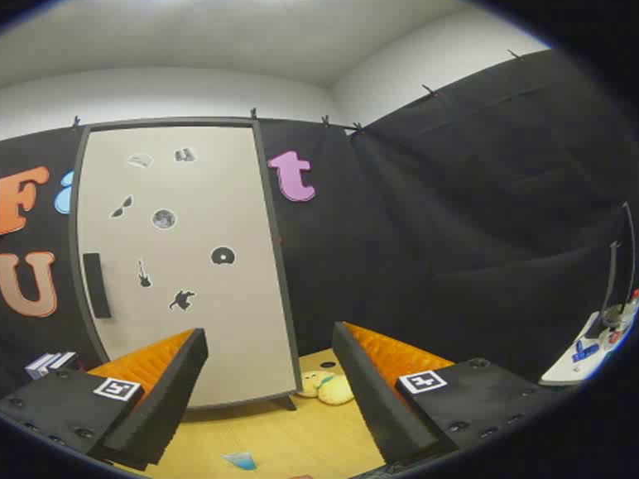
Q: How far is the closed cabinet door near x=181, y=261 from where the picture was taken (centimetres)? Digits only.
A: 41.6
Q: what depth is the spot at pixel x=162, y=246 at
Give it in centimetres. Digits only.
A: 40.2
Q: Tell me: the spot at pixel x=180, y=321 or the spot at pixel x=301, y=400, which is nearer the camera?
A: spot at pixel x=180, y=321
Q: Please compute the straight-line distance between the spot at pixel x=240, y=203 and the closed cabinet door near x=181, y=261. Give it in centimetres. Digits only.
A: 16.7
